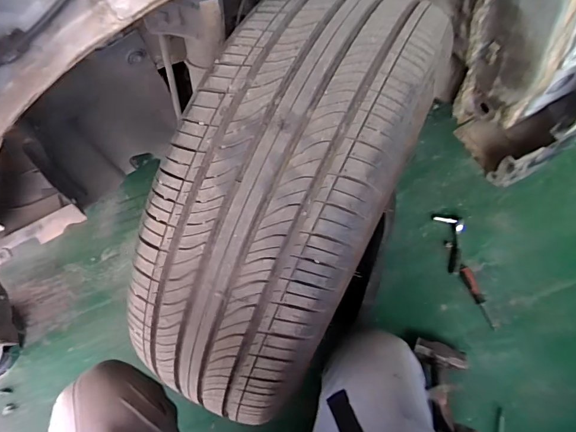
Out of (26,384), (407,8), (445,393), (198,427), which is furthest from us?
(26,384)

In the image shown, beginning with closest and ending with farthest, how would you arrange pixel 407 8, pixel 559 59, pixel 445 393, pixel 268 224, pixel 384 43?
1. pixel 268 224
2. pixel 384 43
3. pixel 407 8
4. pixel 559 59
5. pixel 445 393

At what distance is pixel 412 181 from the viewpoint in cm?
99.2

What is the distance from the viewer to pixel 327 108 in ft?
1.13

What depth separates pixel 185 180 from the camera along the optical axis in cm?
35.7

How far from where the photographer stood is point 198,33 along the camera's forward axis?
0.46m

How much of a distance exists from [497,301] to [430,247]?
0.612 ft

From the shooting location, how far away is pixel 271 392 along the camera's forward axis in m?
0.40

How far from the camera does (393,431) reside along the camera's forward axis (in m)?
0.54

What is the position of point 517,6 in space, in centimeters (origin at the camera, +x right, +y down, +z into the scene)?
(30.0, -27.3, 51.7)

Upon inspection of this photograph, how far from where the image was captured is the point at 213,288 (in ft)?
1.18

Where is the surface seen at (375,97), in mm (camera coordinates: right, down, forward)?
(77, -103, 347)

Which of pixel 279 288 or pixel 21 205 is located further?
pixel 21 205

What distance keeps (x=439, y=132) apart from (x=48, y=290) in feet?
3.52

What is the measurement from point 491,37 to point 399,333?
599mm

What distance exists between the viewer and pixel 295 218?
0.34 m

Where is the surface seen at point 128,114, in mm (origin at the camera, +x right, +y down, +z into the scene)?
(-299, -190, 749)

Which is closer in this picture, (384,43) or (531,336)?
(384,43)

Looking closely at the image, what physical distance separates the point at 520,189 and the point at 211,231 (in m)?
1.06

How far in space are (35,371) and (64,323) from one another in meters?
0.11

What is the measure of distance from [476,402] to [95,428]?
27.11 inches

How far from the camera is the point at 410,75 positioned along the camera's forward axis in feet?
1.19

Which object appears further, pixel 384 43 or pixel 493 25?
pixel 493 25
